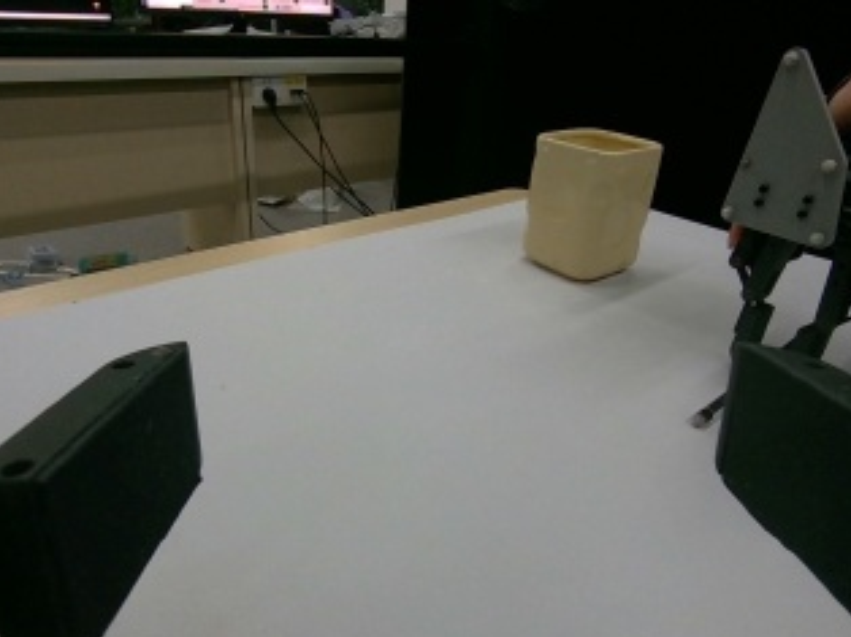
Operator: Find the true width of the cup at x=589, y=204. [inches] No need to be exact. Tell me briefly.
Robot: I'd put it at 4 inches.
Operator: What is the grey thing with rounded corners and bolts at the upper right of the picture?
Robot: It is a flat grey plate attached to a dark mechanical hand or gripper.
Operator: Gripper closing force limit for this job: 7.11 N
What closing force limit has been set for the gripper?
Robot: 7.11 N
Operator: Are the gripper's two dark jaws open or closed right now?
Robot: The jaws are open, with a wide gap between them.
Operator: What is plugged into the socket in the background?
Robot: Black cables
